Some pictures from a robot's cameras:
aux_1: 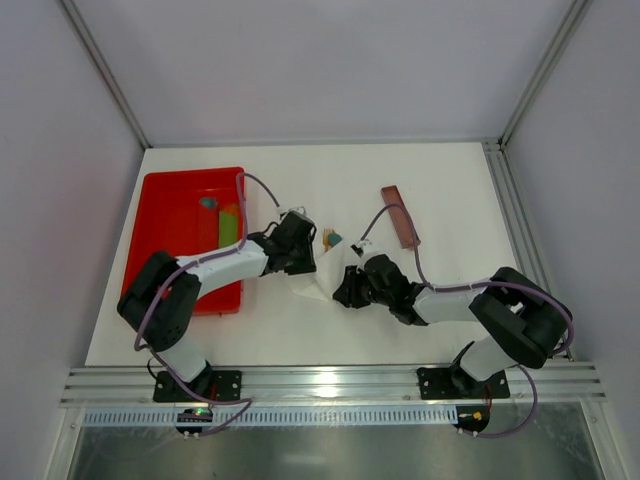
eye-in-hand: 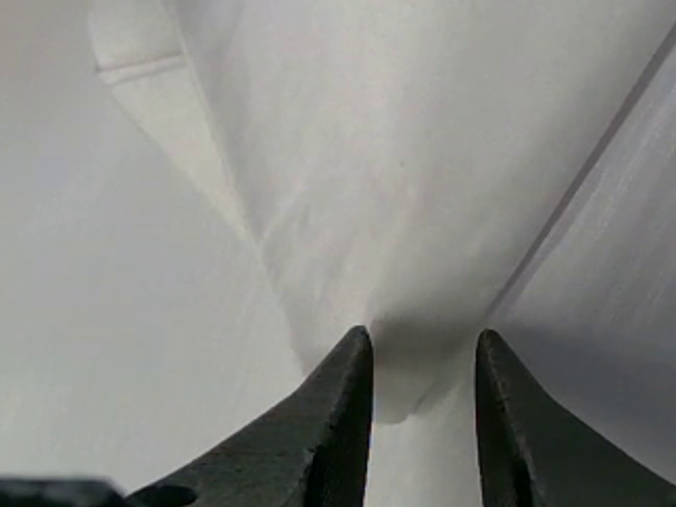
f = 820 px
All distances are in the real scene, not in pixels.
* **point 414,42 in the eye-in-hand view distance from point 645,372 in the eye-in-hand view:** 0.074 m
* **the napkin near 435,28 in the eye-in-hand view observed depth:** 0.151 m
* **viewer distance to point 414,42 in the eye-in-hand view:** 0.154 m
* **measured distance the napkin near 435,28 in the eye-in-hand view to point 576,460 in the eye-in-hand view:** 0.091 m
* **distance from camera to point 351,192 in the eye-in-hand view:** 0.164 m
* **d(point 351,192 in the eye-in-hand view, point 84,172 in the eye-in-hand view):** 0.085 m
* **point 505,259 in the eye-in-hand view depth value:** 0.145 m
